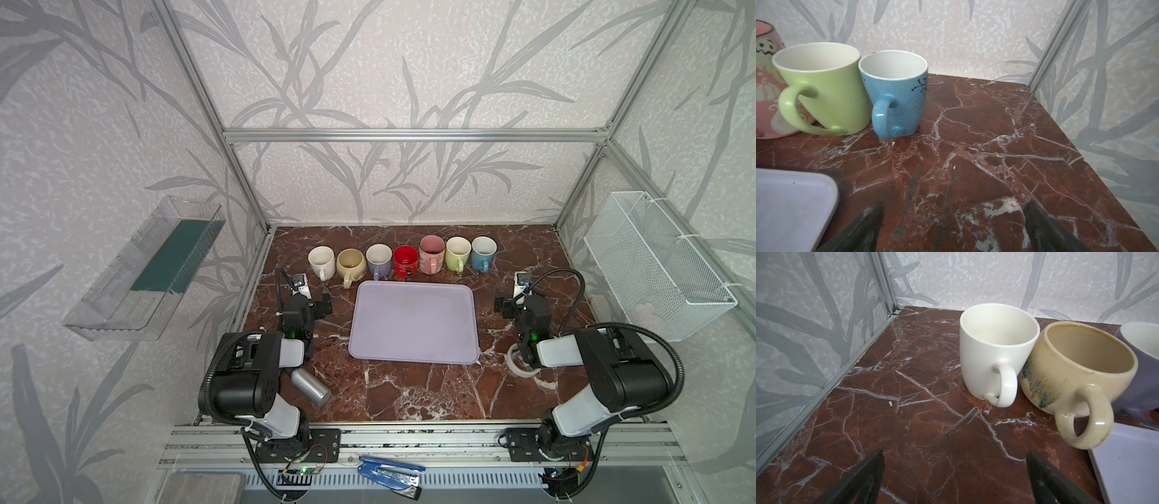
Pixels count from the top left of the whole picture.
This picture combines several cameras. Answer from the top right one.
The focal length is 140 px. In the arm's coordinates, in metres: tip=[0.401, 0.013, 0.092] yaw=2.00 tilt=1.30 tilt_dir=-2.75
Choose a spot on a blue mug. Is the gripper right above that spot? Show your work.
Blue mug: at (895, 96)
Going straight down, the gripper lands at: (940, 240)
Error right in the image ≈ -0.065 m
Error up in the image ≈ 0.108 m
Image right, in the arm's axes = (cos(yaw), sin(yaw)) = (cos(2.00), sin(2.00)) = (-0.416, 0.909)
Image up, in the arm's axes = (-sin(yaw), cos(yaw)) = (-0.909, -0.416)
Move = error right × image right + error up × image up = -0.065 × (-0.416, 0.909) + 0.108 × (-0.909, -0.416) = (-0.071, -0.104) m
Goal = tip + move = (0.401, 0.013) + (-0.071, -0.104) = (0.330, -0.091) m
Length of the move = √((-0.071)² + (-0.104)²) = 0.126 m
Lined up (within 0.02 m)? 0.126 ≥ 0.02, so no
